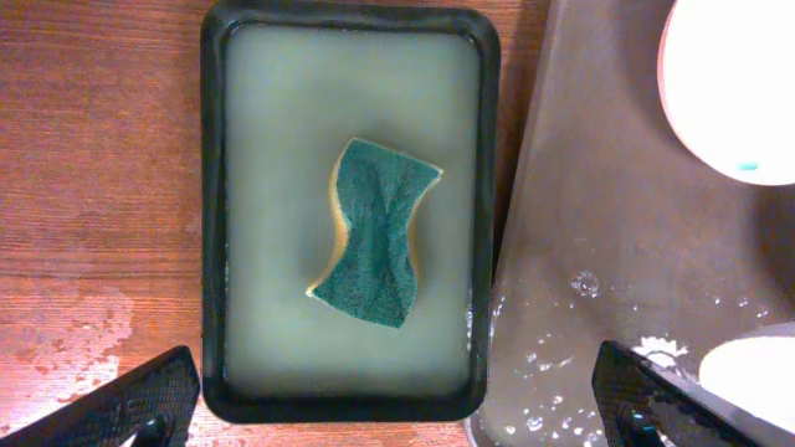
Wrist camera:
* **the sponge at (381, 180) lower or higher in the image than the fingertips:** higher
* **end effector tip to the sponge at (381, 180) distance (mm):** 189
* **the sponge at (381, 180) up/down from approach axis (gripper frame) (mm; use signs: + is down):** 22
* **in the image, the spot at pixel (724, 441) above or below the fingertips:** below
